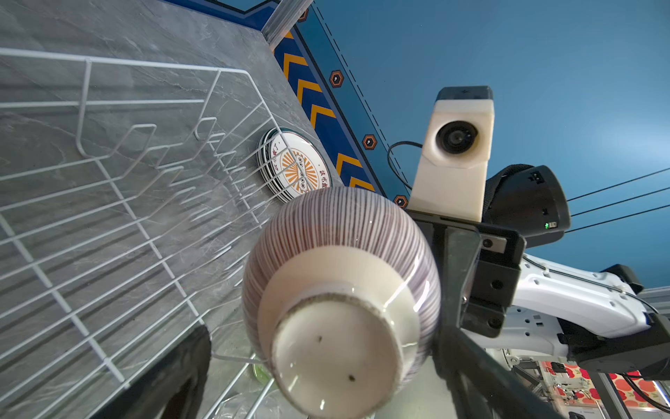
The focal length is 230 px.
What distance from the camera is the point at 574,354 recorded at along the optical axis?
317 millimetres

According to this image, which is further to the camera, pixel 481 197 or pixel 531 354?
pixel 531 354

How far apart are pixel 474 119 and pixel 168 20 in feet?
1.830

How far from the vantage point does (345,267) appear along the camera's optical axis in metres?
0.087

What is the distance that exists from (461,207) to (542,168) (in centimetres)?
13.1

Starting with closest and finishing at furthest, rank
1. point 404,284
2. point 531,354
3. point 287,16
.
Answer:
point 404,284
point 531,354
point 287,16

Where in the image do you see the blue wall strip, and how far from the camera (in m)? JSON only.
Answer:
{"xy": [308, 89], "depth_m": 0.736}

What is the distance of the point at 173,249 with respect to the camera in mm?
310

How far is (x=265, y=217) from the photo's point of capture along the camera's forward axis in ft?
1.464

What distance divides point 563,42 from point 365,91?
0.415m

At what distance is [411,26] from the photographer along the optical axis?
57.2cm

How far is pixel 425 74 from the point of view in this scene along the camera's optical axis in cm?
59.0

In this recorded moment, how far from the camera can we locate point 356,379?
8.3 centimetres

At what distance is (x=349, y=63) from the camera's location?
660 mm

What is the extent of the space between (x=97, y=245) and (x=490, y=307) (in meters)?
0.375

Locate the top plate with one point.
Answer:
[295,169]

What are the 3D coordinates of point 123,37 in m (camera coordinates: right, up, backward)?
(-0.310, 0.240, -0.358)

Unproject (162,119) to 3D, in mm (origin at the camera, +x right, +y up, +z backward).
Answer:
(-250, 122, -358)

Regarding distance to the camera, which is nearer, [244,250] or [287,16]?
[244,250]
